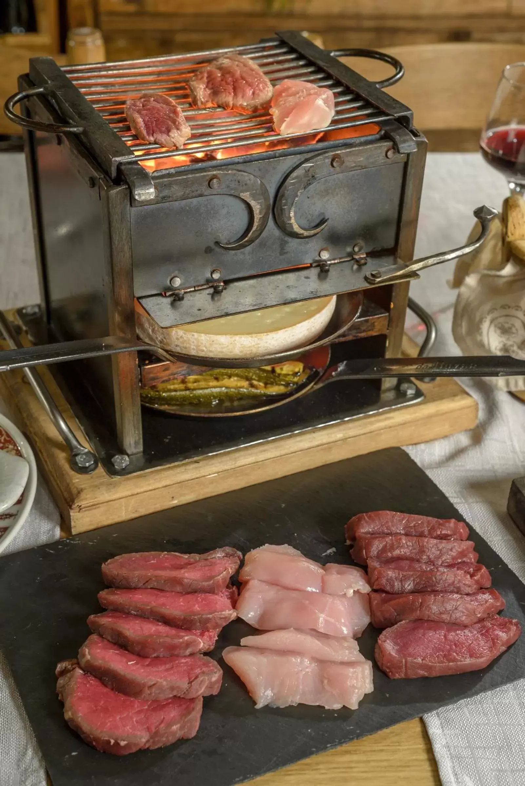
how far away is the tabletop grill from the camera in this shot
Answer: around 88.2 centimetres
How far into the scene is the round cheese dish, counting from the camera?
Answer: around 93.2 centimetres
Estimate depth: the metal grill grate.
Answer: around 89.7 centimetres
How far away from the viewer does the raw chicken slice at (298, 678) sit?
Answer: around 82.8 centimetres
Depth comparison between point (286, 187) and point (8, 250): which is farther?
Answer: point (8, 250)
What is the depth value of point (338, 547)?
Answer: around 92.5 centimetres
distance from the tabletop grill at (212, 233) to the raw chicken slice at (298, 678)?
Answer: around 27.7 centimetres
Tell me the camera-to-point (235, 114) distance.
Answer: around 92.2 centimetres
